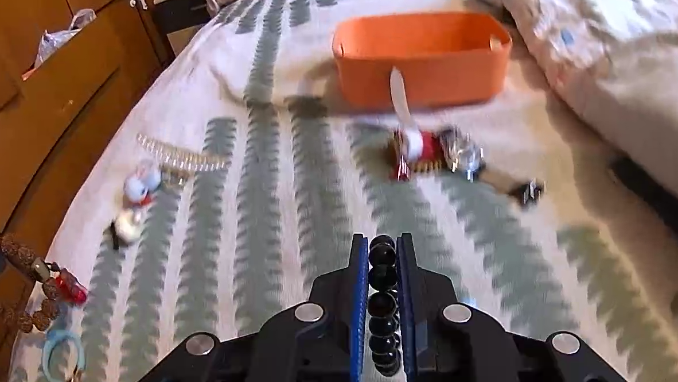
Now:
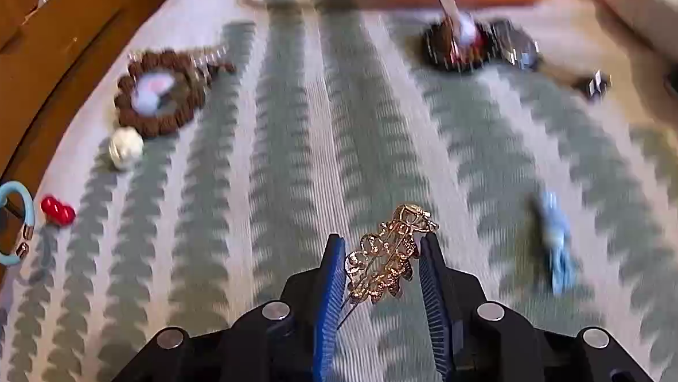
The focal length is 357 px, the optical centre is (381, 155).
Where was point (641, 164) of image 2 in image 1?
[564, 267]
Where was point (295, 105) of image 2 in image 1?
[270, 214]
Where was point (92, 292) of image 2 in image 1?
[107, 363]
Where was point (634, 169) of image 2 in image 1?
[556, 272]
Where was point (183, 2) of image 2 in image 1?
[173, 85]
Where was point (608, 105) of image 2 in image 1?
[541, 209]
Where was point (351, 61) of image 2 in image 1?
[316, 172]
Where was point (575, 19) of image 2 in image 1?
[525, 113]
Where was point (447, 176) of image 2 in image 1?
hidden
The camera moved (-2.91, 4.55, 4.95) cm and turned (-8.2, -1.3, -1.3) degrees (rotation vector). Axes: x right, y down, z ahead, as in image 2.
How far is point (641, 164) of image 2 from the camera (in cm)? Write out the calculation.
Same point in image 1: (564, 267)
Lens distortion: too large to triangulate
Estimated depth ≈ 18.4 cm
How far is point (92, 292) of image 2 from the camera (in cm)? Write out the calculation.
Same point in image 1: (107, 363)
Lens distortion: too large to triangulate
Estimated depth ≈ 18.3 cm
